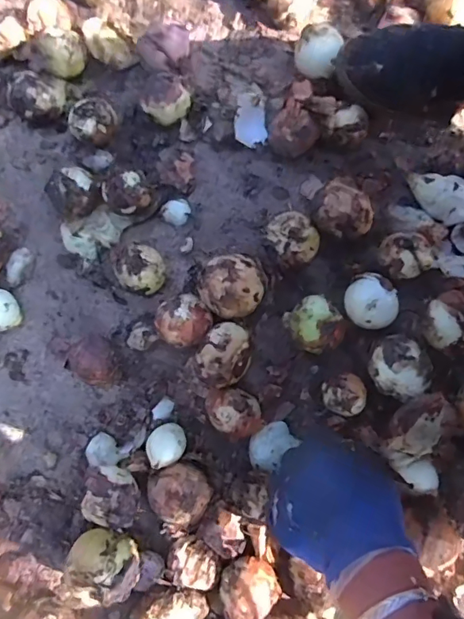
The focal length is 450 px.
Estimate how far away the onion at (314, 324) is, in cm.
51.1
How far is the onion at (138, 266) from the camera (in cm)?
52.4
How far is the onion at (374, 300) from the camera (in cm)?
50.8
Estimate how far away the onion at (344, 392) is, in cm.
49.3
